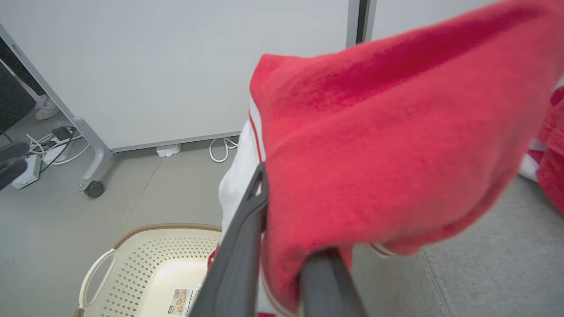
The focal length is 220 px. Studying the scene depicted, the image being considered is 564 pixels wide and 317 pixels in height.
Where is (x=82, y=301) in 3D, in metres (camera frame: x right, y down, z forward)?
(-0.365, 0.266, 0.373)

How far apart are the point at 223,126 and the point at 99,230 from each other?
21.03 inches

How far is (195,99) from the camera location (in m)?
0.735

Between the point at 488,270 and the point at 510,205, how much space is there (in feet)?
0.244

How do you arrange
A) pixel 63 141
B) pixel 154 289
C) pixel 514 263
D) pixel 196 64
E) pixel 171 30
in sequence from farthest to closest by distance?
pixel 63 141 > pixel 196 64 > pixel 171 30 > pixel 154 289 > pixel 514 263

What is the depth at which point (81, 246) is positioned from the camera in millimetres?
646

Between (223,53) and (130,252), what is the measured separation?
57.8cm

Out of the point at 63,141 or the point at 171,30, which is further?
the point at 63,141

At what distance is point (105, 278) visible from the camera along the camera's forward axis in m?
0.424

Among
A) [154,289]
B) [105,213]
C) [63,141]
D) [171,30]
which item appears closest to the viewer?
[154,289]

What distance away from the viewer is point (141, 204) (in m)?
0.737

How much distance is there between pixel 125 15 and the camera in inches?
21.69

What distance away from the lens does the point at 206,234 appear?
47.7 cm

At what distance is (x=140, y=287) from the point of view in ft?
1.657

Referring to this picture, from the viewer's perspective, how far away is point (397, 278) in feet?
0.733

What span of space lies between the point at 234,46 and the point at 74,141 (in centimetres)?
109.7

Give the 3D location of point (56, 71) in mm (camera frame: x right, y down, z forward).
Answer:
(-705, -276, 637)

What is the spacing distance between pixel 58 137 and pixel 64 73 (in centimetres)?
67.5

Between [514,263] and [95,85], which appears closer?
[514,263]

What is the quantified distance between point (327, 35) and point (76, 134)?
1346 millimetres

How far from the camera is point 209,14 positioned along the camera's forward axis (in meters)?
0.564

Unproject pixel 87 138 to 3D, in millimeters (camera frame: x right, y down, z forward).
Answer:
(-743, -78, 801)

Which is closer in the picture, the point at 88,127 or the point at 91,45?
the point at 91,45
